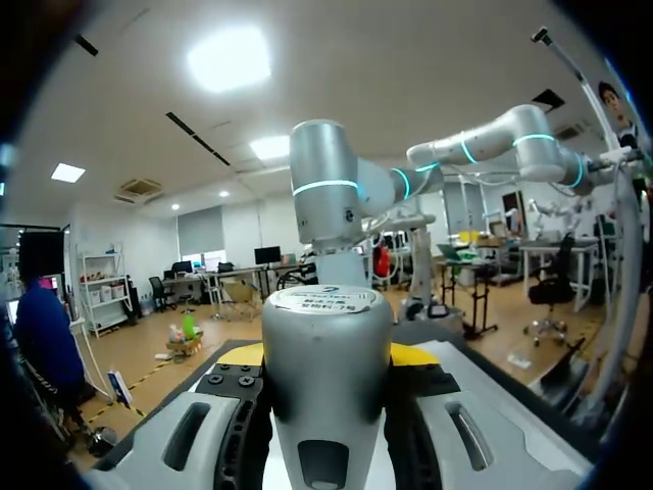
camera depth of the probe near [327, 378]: 0.064 meters.
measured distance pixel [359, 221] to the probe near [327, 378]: 0.259 meters.
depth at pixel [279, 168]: 3.679 meters.
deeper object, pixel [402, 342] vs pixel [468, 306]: Pixel [468, 306].
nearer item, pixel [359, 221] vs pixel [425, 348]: Pixel [359, 221].
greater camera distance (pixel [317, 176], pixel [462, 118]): Pixel [462, 118].
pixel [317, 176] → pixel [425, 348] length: 0.444 meters.
